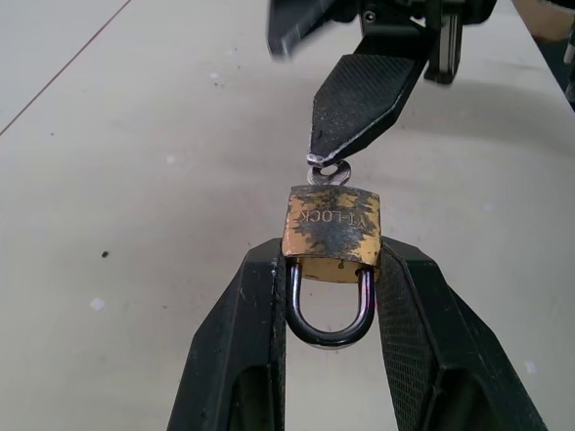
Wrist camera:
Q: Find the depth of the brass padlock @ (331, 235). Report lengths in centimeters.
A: approx. 8.9 cm
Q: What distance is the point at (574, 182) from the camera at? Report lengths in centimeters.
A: approx. 24.3 cm
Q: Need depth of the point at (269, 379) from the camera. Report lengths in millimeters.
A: approx. 61 mm
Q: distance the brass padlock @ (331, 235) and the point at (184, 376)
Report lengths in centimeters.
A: approx. 4.4 cm
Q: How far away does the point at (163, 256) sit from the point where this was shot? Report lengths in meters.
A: approx. 0.179 m
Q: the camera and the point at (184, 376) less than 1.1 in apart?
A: no
